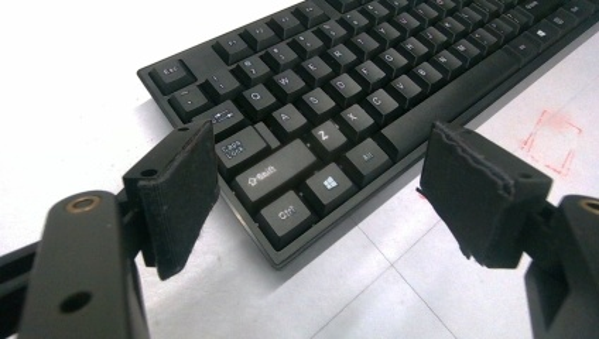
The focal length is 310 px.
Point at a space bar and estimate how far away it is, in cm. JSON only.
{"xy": [404, 134], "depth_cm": 15.3}
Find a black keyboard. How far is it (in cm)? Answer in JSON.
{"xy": [322, 86], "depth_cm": 16.8}
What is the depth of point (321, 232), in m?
0.129
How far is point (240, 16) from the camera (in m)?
0.216
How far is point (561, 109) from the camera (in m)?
0.196
